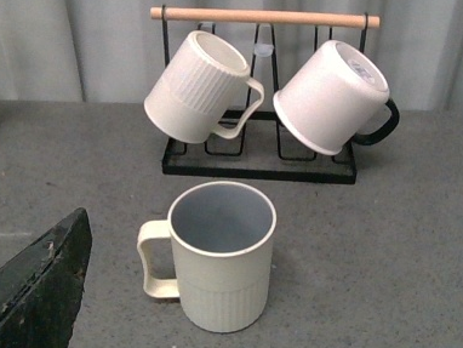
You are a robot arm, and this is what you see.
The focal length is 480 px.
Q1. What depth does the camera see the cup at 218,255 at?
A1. 340mm

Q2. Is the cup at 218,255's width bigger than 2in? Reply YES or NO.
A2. YES

